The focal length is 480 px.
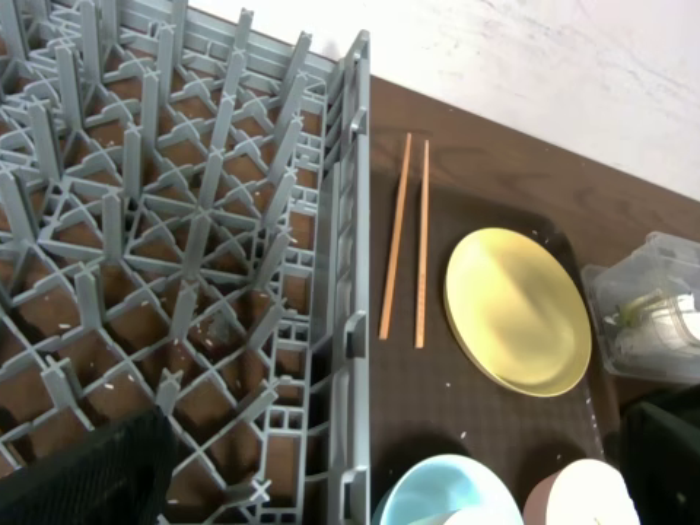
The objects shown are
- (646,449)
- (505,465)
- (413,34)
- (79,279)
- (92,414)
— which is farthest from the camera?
(413,34)

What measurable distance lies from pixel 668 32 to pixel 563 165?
7.91 inches

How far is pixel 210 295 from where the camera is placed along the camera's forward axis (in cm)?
36.8

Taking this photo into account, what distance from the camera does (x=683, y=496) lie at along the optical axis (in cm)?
7.2

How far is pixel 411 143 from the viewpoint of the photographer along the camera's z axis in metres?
0.556

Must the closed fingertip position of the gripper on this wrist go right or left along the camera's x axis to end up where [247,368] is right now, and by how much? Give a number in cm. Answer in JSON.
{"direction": "left", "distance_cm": 8.2}

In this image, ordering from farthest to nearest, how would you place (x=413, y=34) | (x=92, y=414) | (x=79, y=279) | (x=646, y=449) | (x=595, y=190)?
(x=595, y=190) → (x=413, y=34) → (x=92, y=414) → (x=79, y=279) → (x=646, y=449)

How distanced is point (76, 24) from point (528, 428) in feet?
1.810

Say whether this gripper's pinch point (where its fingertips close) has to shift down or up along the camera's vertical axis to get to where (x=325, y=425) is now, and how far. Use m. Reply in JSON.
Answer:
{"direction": "down", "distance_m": 0.077}

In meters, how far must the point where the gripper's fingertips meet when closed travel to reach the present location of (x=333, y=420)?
0.227

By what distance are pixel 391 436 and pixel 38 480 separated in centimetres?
34.2

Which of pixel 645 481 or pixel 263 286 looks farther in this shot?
pixel 263 286

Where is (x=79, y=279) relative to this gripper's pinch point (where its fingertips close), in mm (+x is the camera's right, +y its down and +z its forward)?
(-152, -25, 172)

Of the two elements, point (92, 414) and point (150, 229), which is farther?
point (150, 229)

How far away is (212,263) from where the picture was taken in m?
0.383

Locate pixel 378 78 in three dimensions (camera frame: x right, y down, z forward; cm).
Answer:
(3.7, -23.0, 58.9)

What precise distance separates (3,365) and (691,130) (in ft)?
2.699

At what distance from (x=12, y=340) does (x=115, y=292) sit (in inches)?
2.58

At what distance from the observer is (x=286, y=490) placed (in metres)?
0.328

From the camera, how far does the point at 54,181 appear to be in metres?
0.362

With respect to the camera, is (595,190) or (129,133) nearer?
(129,133)

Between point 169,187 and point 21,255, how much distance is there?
0.115 metres

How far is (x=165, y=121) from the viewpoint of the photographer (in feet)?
1.398

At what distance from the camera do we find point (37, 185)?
359 millimetres

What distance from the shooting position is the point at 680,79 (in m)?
0.574

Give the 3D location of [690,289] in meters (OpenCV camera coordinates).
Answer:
(0.470, 0.037, 0.611)

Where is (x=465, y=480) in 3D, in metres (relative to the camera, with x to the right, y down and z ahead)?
(0.088, 0.164, 0.349)
